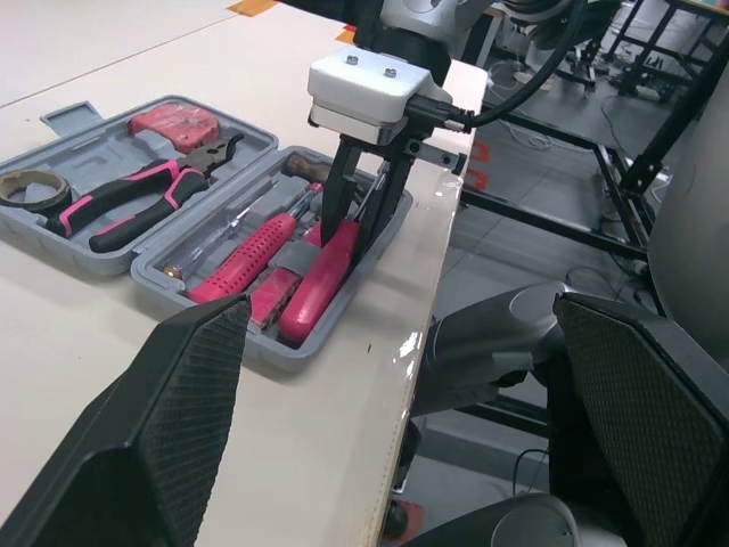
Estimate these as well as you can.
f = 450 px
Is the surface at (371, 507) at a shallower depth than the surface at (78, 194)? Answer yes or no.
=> yes
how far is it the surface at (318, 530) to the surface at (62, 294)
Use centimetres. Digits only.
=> 18.2
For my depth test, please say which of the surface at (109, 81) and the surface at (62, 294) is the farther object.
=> surface at (109, 81)
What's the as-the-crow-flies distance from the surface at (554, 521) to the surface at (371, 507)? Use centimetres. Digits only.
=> 14.8
